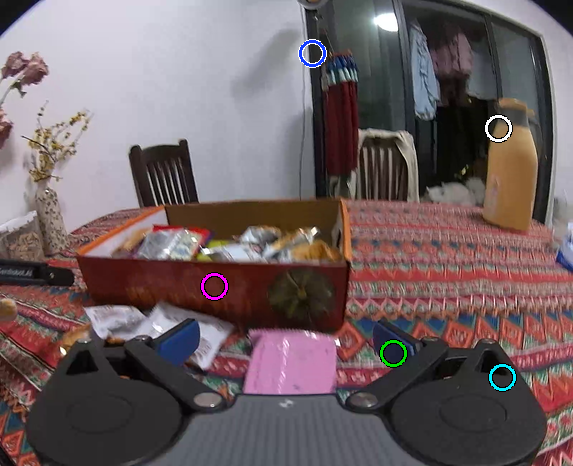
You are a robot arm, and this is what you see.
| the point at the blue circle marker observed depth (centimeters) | 151.1 |
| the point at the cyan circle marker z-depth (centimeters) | 5.1 |
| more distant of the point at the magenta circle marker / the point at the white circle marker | point at the white circle marker |
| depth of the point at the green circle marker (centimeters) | 10.4 |
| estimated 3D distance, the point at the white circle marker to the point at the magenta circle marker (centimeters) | 68.8 |
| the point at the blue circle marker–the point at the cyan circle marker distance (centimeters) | 211.2 |
